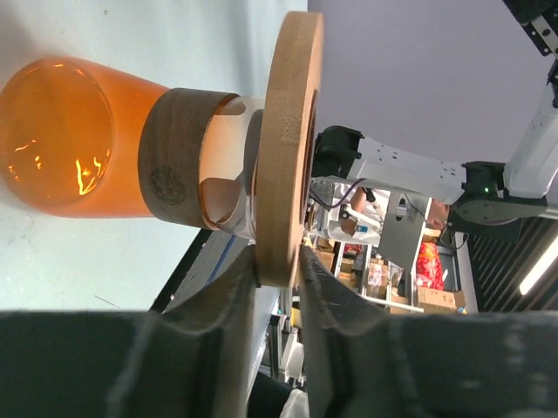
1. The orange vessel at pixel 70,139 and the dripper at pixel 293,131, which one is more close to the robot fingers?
The dripper
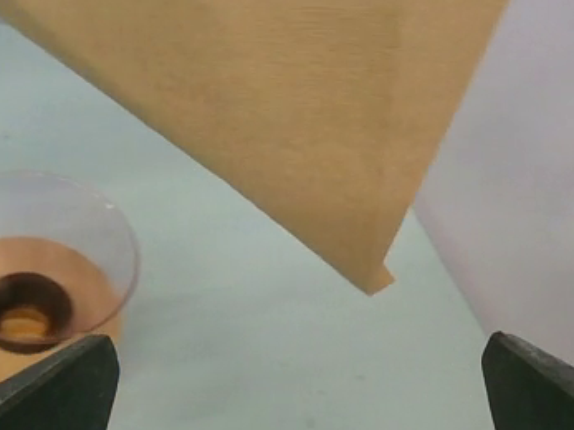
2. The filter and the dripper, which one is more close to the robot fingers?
The filter
